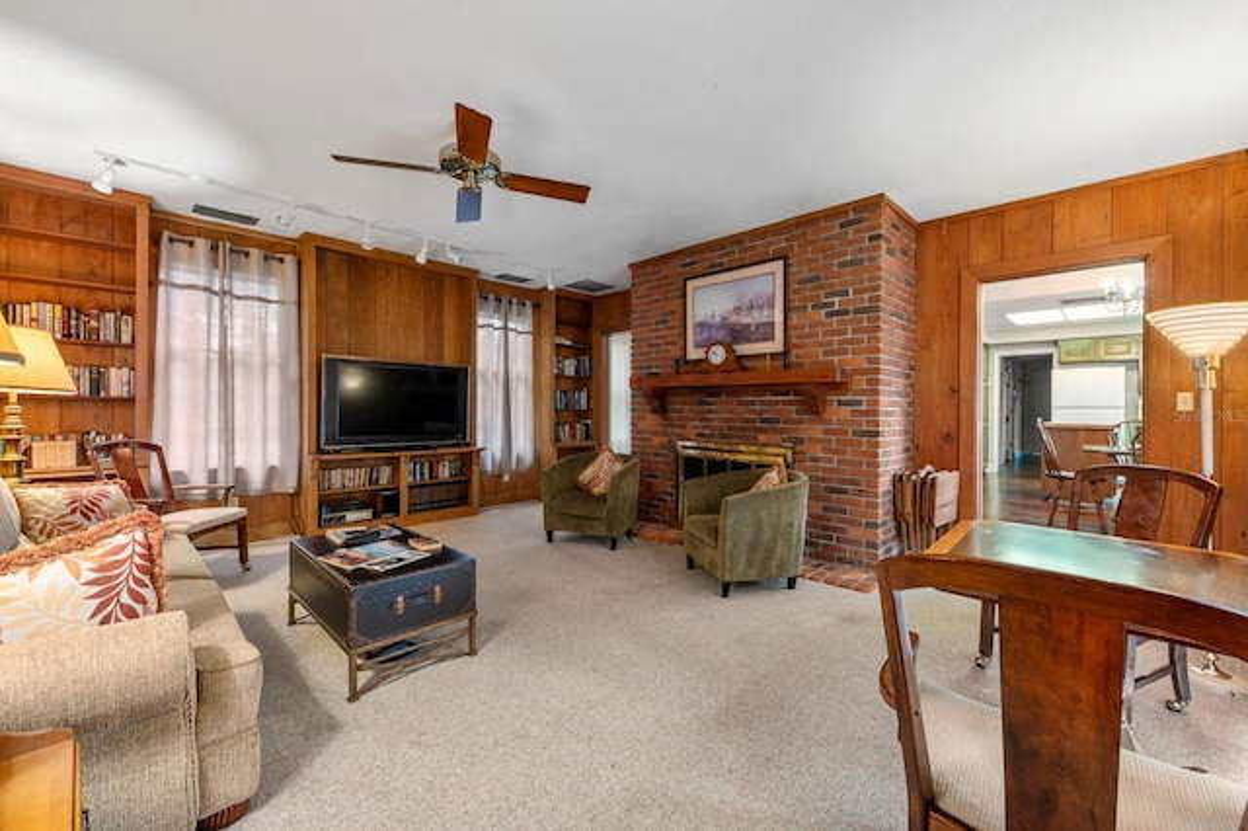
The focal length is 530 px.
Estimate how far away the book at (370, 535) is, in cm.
255.1
